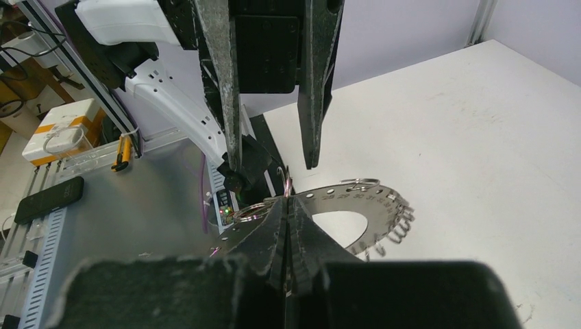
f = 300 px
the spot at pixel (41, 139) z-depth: 1.09 m
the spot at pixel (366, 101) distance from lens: 0.76 m
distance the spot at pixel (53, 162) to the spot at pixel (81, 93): 2.03 m
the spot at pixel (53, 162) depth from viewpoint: 0.78 m
